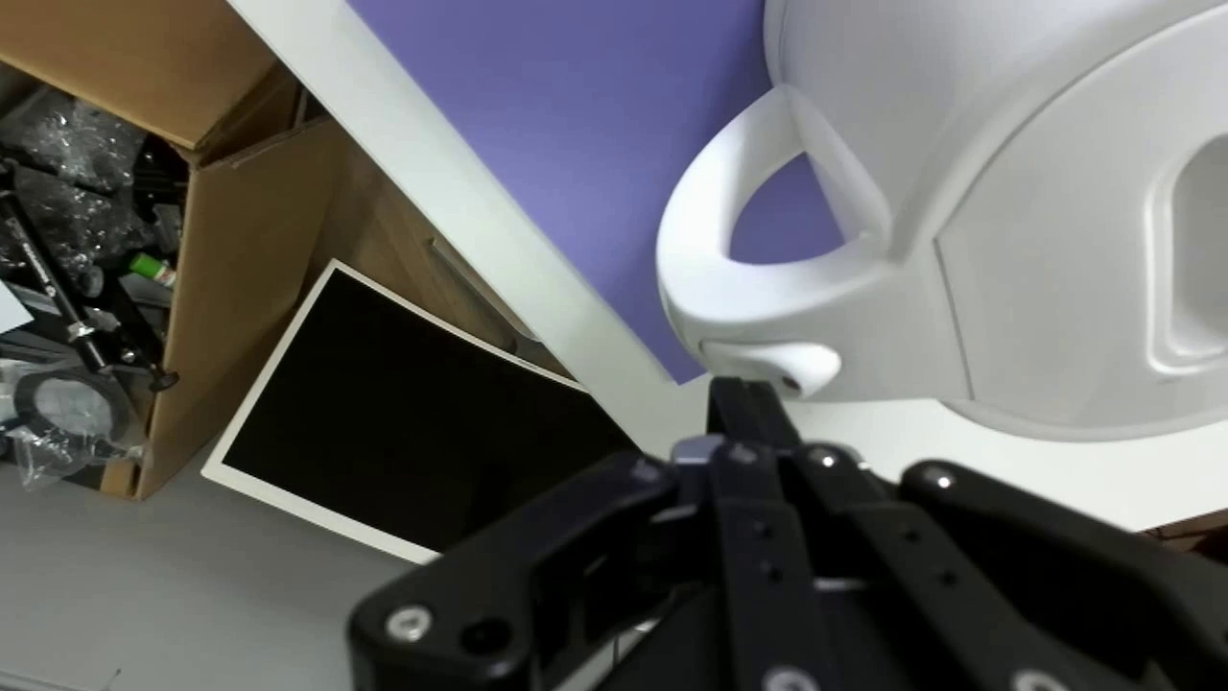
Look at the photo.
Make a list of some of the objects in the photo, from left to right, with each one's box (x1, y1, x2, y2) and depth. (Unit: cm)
- cardboard box: [0, 0, 344, 499], 62.4 cm
- clear plastic bag: [0, 360, 145, 489], 79.2 cm
- clear plastic bag: [0, 87, 147, 194], 69.7 cm
- clear plastic bag: [0, 168, 154, 278], 77.8 cm
- black metal rod: [0, 168, 113, 372], 69.6 cm
- white plastic kettle: [657, 0, 1228, 441], 13.5 cm

